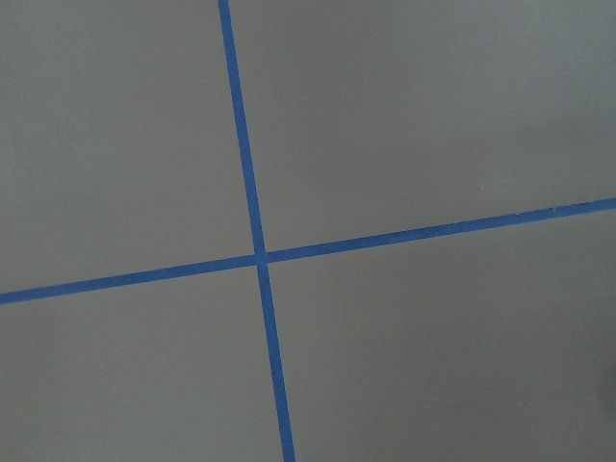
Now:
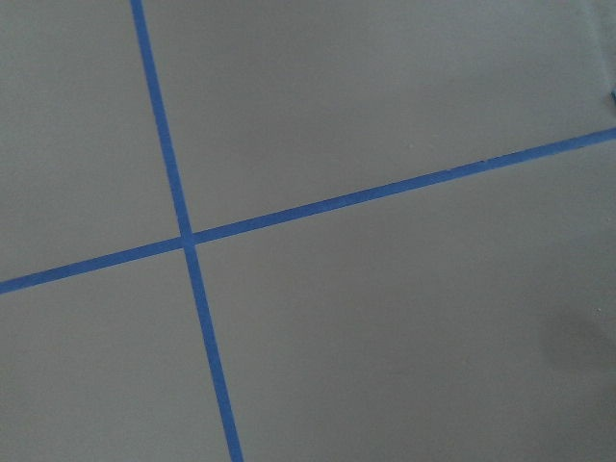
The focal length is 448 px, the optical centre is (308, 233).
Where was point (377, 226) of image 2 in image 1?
[443, 262]
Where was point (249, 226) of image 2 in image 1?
[320, 250]
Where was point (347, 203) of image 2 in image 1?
[416, 237]
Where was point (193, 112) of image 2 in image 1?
[277, 137]
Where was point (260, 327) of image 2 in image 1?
[322, 348]
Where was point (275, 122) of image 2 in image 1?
[353, 154]
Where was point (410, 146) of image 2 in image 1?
[481, 188]
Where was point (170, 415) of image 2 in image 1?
[230, 424]
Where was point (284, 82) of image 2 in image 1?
[365, 116]
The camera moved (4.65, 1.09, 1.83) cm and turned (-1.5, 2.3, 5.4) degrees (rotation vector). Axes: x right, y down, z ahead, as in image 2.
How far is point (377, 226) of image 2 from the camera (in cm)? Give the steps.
In image 1: (443, 262)
Lens distortion: small
With the camera's turn undone = (443, 262) rotated by (1.5, -2.3, -5.4) degrees = (425, 238)
Disparity in x = 425 - 377 = 48 px
Pixels from centre = 425 - 308 = 117 px
Depth = (focal length * move right - pixels from centre * move ahead) / disparity = (448 * 4.65 - 117 * 1.83) / 48 = (2083.2 - 214.11) / 48 = 1869.09 / 48 = 38.9 cm
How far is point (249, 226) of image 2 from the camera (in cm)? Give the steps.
In image 1: (320, 250)
Lens distortion: small
With the camera's turn undone = (320, 250) rotated by (1.5, -2.3, -5.4) degrees = (303, 238)
Disparity in x = 303 - 249 = 54 px
Pixels from centre = 303 - 308 = -5 px
Depth = (focal length * move right - pixels from centre * move ahead) / disparity = (448 * 4.65 - (-5) * 1.83) / 54 = (2083.2 - (-9.15)) / 54 = 2092.35 / 54 = 38.7 cm
